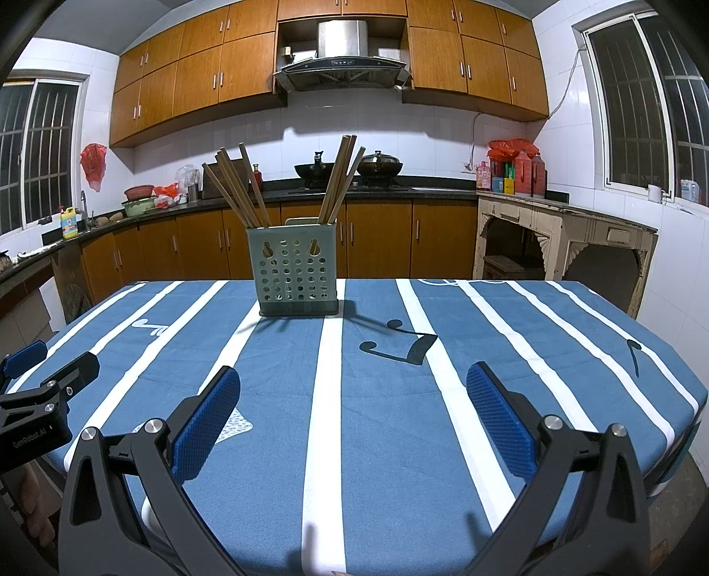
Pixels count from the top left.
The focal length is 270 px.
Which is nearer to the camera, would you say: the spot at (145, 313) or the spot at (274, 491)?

the spot at (274, 491)

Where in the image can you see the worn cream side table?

(563, 235)

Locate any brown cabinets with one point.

(200, 248)

